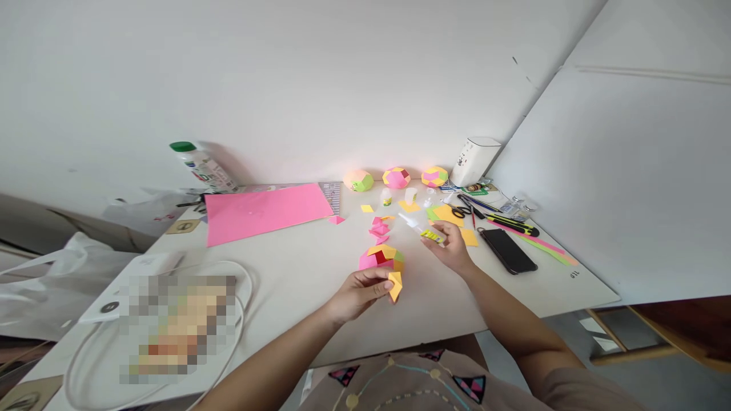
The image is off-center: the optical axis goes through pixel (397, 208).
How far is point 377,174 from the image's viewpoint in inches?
24.42

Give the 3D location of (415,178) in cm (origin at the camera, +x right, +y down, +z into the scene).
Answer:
(6.8, -14.8, 68.5)

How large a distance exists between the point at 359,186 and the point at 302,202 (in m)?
0.18

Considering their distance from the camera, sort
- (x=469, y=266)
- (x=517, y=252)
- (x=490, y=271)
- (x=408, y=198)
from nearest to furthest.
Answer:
(x=469, y=266)
(x=490, y=271)
(x=517, y=252)
(x=408, y=198)

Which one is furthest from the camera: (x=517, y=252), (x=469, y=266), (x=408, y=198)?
(x=408, y=198)

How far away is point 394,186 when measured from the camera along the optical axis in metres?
0.62

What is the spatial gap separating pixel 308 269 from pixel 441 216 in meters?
0.39

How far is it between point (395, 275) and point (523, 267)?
0.34 meters

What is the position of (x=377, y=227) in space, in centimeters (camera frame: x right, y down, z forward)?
(-5.5, 7.1, 49.6)

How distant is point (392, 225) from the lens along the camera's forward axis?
19.96 inches

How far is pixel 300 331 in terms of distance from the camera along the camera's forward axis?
258mm

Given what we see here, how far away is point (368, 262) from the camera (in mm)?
340

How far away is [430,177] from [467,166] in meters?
0.13

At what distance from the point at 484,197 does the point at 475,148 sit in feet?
0.75

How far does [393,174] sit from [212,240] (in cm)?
52.4

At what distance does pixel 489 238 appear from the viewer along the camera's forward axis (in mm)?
484

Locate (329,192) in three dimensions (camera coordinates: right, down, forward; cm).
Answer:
(-22.8, -6.8, 61.0)

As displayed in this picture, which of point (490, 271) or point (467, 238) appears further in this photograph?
point (467, 238)

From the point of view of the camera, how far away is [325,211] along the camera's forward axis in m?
0.53

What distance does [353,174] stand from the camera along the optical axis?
1.886 feet

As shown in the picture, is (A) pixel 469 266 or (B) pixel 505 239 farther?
(B) pixel 505 239

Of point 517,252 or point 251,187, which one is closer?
point 517,252

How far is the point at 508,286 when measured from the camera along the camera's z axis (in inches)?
15.15
